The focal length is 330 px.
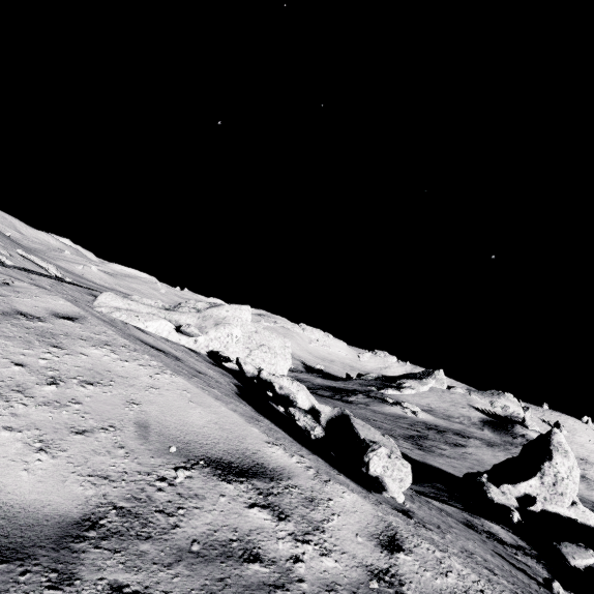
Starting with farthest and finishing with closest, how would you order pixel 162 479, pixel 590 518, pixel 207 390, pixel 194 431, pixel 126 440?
pixel 590 518 → pixel 207 390 → pixel 194 431 → pixel 126 440 → pixel 162 479

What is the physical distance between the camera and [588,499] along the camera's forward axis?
3776cm

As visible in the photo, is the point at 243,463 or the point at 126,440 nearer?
the point at 126,440

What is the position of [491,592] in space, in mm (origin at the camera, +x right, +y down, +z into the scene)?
(1567, 2391, 2603)

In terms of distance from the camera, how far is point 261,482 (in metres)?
2.70

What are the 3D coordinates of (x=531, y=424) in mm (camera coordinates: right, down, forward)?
(56566, 31059, 77567)

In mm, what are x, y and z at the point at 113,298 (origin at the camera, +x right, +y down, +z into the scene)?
(-4716, 68, 8721)

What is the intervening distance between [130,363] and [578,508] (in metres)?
19.1

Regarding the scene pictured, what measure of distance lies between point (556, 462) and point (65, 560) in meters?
16.2

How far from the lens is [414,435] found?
4065 centimetres

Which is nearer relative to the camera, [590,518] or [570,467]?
[570,467]

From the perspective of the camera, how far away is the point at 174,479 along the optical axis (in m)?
2.35

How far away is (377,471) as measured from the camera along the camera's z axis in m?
3.26

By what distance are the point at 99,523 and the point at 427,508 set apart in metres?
6.15

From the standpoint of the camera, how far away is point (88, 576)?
1.50m

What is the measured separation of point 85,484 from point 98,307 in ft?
23.0

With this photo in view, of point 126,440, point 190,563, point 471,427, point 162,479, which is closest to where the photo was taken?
point 190,563

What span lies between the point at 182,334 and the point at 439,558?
701cm

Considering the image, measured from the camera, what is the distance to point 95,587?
1.46m

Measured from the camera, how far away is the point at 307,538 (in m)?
2.34

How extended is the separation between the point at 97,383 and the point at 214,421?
1.10 metres

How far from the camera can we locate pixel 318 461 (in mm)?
3852

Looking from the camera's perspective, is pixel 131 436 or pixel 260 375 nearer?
pixel 131 436
